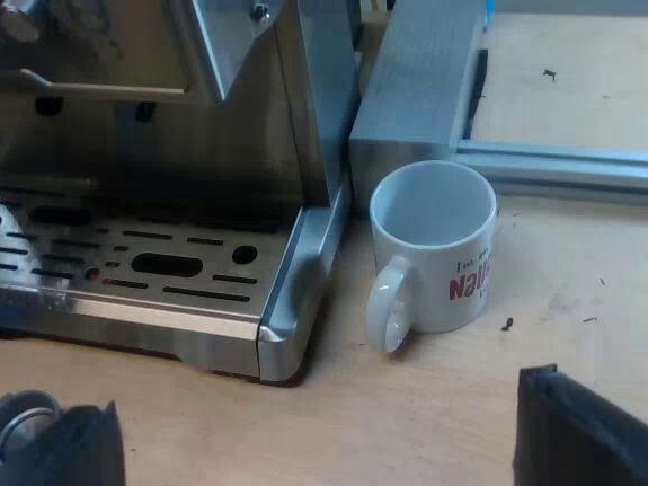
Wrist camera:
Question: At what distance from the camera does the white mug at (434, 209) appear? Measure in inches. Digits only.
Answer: 19.5

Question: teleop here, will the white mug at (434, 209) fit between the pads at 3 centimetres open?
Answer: No.

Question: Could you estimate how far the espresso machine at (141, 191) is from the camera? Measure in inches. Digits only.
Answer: 22.1

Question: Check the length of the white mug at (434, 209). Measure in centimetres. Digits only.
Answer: 12.0

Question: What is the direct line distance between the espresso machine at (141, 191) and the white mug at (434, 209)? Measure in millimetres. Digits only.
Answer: 236

